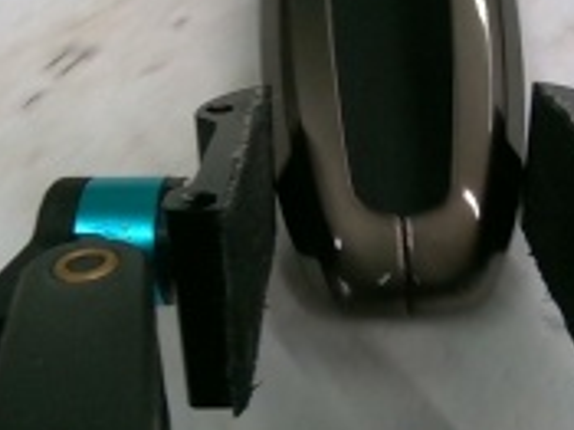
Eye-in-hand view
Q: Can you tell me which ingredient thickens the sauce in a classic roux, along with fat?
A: Flour
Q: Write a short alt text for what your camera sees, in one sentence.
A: Close-up of a shiny, rounded bronze-and-black object on a pale surface.
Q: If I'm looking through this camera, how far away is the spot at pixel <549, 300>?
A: Around 10.7 cm
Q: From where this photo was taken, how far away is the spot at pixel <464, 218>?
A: Around 9.3 cm
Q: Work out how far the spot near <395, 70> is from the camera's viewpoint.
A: Around 10.1 cm
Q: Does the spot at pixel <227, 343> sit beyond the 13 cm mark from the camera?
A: No
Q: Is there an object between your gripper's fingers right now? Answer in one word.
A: Yes
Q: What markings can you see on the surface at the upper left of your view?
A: Darker brownish-grey streaks
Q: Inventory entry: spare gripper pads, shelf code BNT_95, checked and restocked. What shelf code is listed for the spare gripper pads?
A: BNT_95
